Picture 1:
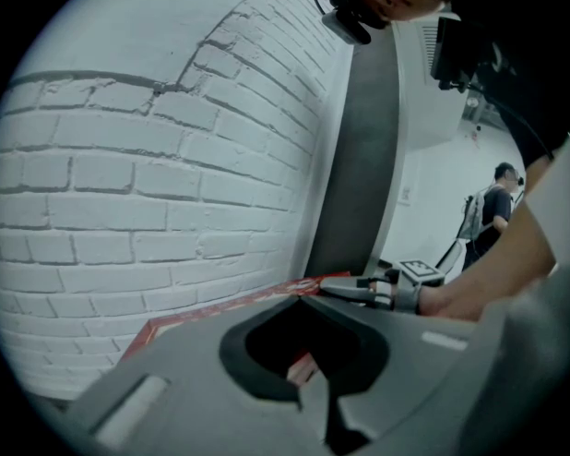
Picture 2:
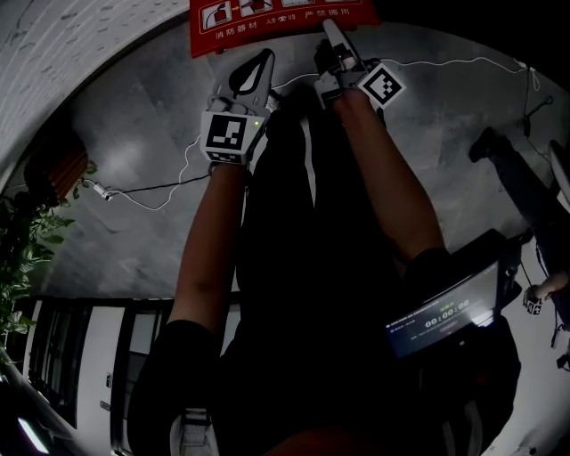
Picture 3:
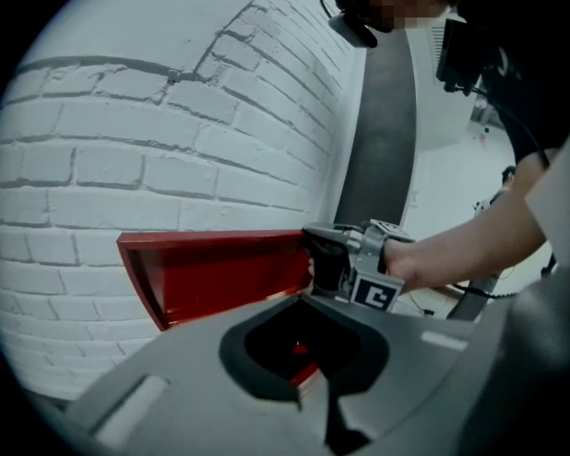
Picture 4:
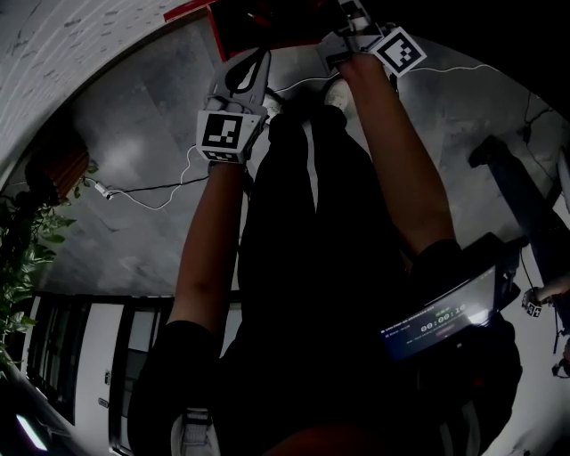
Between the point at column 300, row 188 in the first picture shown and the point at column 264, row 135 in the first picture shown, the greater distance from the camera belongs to the point at column 300, row 188 in the first picture shown.
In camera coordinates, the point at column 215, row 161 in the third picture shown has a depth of 0.208 meters.
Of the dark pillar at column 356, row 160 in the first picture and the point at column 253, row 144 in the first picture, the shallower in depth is the point at column 253, row 144 in the first picture.
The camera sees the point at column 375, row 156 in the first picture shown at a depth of 0.343 meters.
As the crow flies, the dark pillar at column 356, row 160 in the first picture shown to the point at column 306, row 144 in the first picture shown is 0.166 meters.
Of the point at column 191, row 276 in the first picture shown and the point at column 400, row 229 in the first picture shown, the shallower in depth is the point at column 191, row 276 in the first picture shown.
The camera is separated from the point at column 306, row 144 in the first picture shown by 0.383 meters.
